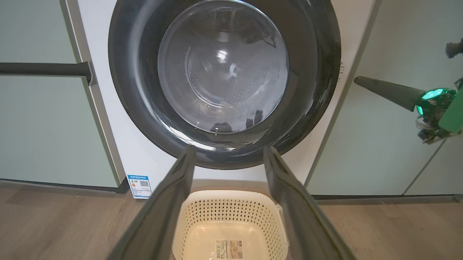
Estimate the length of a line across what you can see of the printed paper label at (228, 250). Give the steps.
True size ≈ 7.4 cm
Opposite edges: (216, 250), (242, 250)
Size in the image = 242 − 216 = 26 px
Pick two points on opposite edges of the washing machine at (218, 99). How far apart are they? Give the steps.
True size ≈ 57.7 cm
Opposite edges: (102, 99), (338, 99)
Size in the image = 338 − 102 = 236 px
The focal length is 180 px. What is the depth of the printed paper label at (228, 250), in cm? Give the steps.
Depth = focal length × true size / size in the image = 180 × 7.4 / 26 = 51.2 cm
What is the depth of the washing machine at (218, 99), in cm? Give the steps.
Depth = focal length × true size / size in the image = 180 × 57.7 / 236 = 44.0 cm
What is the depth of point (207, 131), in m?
0.466
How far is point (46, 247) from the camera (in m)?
0.472
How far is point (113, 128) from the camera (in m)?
0.468
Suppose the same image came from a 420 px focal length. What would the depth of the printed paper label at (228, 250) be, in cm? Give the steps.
Depth = focal length × true size / size in the image = 420 × 7.4 / 26 = 119.5 cm
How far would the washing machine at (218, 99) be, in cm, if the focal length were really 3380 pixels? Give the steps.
Depth = focal length × true size / size in the image = 3380 × 57.7 / 236 = 826.4 cm
